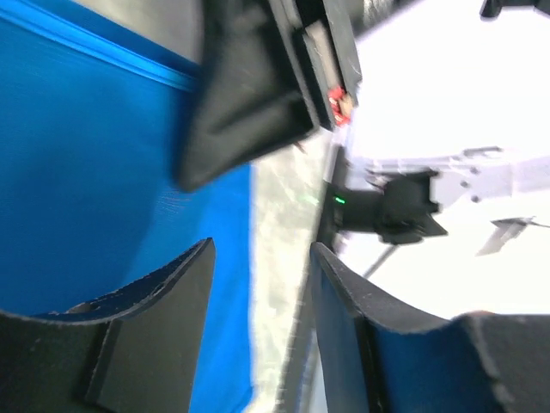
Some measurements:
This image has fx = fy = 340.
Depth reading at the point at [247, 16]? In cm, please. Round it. 14 centimetres
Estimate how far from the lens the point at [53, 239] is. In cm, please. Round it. 12 centimetres
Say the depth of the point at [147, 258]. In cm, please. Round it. 17 centimetres
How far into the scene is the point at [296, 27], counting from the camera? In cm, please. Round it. 14 centimetres
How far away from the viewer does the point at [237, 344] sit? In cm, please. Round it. 25 centimetres
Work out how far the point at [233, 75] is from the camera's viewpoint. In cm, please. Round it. 16 centimetres
